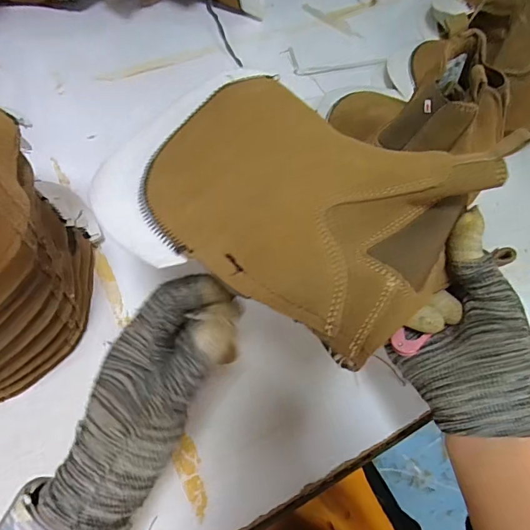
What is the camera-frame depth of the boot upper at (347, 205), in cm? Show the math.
Edge pixels: (187, 119), (438, 286)
Real size across the line of sight ≈ 17.8 cm
Size in the image = √((438 - 187)² + (286 - 119)²) = 301 px
Focal length ≈ 440 px
Depth = focal length × real size / size in the image = 440 × 17.8 / 301 = 26.0 cm
